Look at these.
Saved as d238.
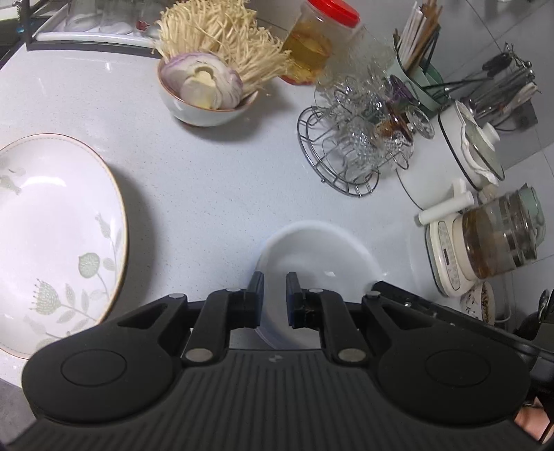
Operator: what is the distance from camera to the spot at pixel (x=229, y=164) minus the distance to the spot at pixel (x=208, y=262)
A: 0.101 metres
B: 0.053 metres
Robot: B: 0.053 metres
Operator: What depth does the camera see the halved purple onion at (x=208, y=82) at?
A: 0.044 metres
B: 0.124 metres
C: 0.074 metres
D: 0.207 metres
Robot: D: 0.207 metres
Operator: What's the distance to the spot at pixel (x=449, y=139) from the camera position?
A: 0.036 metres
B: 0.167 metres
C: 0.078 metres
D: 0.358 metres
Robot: D: 0.358 metres
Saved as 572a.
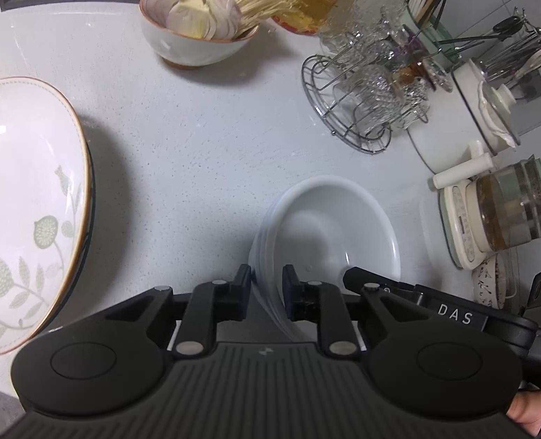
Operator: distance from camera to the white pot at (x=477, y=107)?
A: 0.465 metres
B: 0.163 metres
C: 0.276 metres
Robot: C: 0.276 metres
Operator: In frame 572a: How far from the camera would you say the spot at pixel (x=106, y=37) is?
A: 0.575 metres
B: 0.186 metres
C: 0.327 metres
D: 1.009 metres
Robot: B: 0.186 metres
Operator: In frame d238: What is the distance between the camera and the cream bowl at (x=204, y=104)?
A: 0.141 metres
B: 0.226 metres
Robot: B: 0.226 metres
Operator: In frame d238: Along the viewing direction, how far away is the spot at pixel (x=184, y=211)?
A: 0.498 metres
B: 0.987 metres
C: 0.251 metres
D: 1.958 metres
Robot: C: 0.251 metres
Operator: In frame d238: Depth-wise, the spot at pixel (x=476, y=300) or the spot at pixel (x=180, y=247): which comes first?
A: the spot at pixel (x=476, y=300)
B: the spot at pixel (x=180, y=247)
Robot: B: the spot at pixel (x=180, y=247)
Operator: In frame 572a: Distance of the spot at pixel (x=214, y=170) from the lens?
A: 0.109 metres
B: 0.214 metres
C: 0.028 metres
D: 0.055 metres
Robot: B: 0.214 metres
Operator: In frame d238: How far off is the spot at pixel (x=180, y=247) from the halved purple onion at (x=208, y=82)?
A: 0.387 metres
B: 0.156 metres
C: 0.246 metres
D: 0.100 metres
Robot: B: 0.156 metres
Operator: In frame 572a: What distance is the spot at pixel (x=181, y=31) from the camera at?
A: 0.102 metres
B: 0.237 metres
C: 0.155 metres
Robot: C: 0.155 metres
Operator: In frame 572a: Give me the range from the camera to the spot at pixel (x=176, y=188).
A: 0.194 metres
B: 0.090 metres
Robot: A: 0.194 metres
